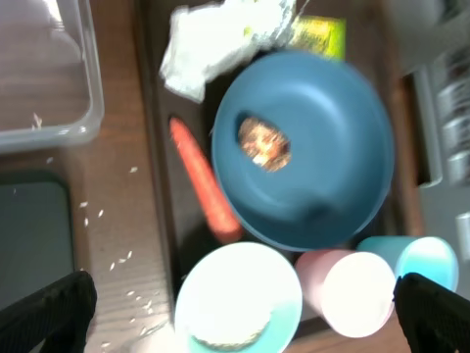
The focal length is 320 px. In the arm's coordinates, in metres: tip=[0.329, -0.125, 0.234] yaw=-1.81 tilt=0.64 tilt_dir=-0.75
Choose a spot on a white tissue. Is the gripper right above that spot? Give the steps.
White tissue: at (220, 32)
Spot straight below the gripper: (164, 230)
Gap right in the picture: about 0.045 m
Gap up in the picture: about 0.203 m
Picture right, in the arm's axes = (cos(yaw), sin(yaw)) = (cos(-1.81), sin(-1.81)) = (-0.237, -0.972)
Picture up, in the arm's axes = (-sin(yaw), cos(yaw)) = (0.972, -0.237)
Move = gap right * picture right + gap up * picture up = 0.045 * (-0.237, -0.972) + 0.203 * (0.972, -0.237) = (0.187, -0.092) m
Target = tip + move = (0.329, -0.125) + (0.187, -0.092) = (0.516, -0.217) m
Distance to move = sqrt(0.187^2 + (-0.092)^2) = 0.208 m
Lined up (within 0.02 m)? 0.208 >= 0.02, so no
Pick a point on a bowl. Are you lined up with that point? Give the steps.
Bowl: at (305, 205)
Spot straight below the gripper: (164, 230)
Gap right in the picture: about 0.155 m
Gap up in the picture: about 0.027 m
Picture right, in the arm's axes = (cos(yaw), sin(yaw)) = (cos(-1.81), sin(-1.81)) = (-0.237, -0.972)
Picture up, in the arm's axes = (-sin(yaw), cos(yaw)) = (0.972, -0.237)
Move = gap right * picture right + gap up * picture up = 0.155 * (-0.237, -0.972) + 0.027 * (0.972, -0.237) = (-0.010, -0.157) m
Target = tip + move = (0.329, -0.125) + (-0.010, -0.157) = (0.319, -0.282) m
Distance to move = sqrt((-0.010)^2 + (-0.157)^2) = 0.157 m
Lined up (within 0.02 m)? 0.157 >= 0.02, so no
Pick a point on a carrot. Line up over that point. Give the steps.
Carrot: at (222, 222)
Spot straight below the gripper: (164, 230)
Gap right in the picture: about 0.051 m
Gap up in the picture: about 0.010 m
Picture right, in the arm's axes = (cos(yaw), sin(yaw)) = (cos(-1.81), sin(-1.81)) = (-0.237, -0.972)
Picture up, in the arm's axes = (-sin(yaw), cos(yaw)) = (0.972, -0.237)
Move = gap right * picture right + gap up * picture up = 0.051 * (-0.237, -0.972) + 0.010 * (0.972, -0.237) = (-0.002, -0.052) m
Target = tip + move = (0.329, -0.125) + (-0.002, -0.052) = (0.327, -0.177) m
Distance to move = sqrt((-0.002)^2 + (-0.052)^2) = 0.052 m
Lined up before moving (within 0.02 m)? 0.052 >= 0.02, so no
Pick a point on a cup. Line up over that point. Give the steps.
Cup: at (420, 255)
Spot straight below the gripper: (164, 230)
Gap right in the picture: about 0.263 m
Gap up in the picture: about -0.025 m
Picture right, in the arm's axes = (cos(yaw), sin(yaw)) = (cos(-1.81), sin(-1.81)) = (-0.237, -0.972)
Picture up, in the arm's axes = (-sin(yaw), cos(yaw)) = (0.972, -0.237)
Move = gap right * picture right + gap up * picture up = 0.263 * (-0.237, -0.972) + (-0.025) * (0.972, -0.237) = (-0.087, -0.250) m
Target = tip + move = (0.329, -0.125) + (-0.087, -0.250) = (0.242, -0.375) m
Distance to move = sqrt((-0.087)^2 + (-0.250)^2) = 0.265 m
Lined up before moving (within 0.02 m)? 0.265 >= 0.02, so no
